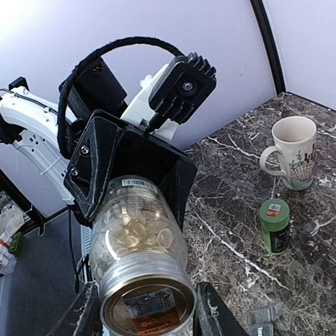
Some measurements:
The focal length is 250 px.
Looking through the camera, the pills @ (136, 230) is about 4.3 inches away.
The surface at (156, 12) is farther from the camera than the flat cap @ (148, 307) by 20.8 inches.
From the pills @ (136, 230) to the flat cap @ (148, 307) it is 1.4 inches.
